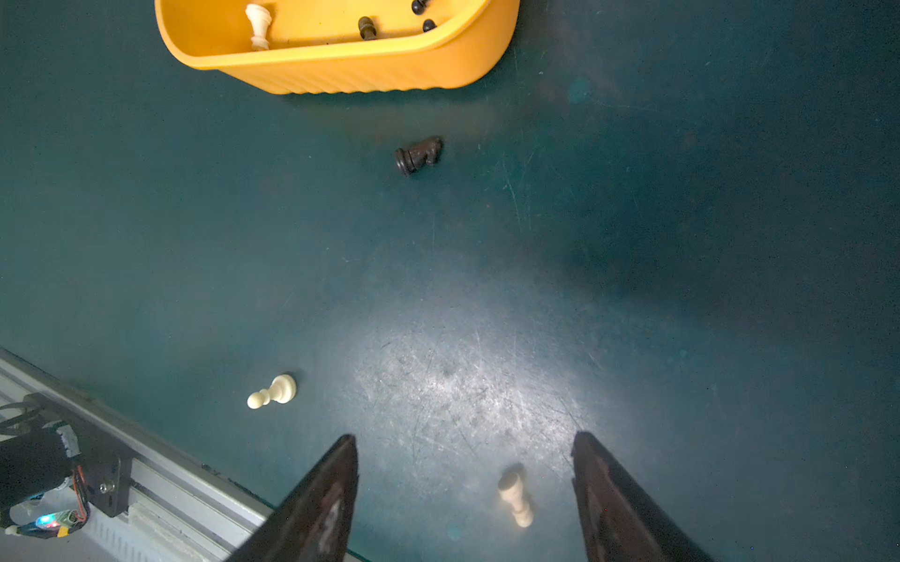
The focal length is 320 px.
From the jaws, how far left or right is the yellow storage box at column 320, row 57 (m)?
Answer: 0.075 metres to the left
In this wrist-cam shot, should you move up or down to point straight at the yellow storage box at column 320, row 57?
Answer: up
What distance separates the yellow storage box at column 320, row 57 from the camera (m)?
Answer: 0.173 metres
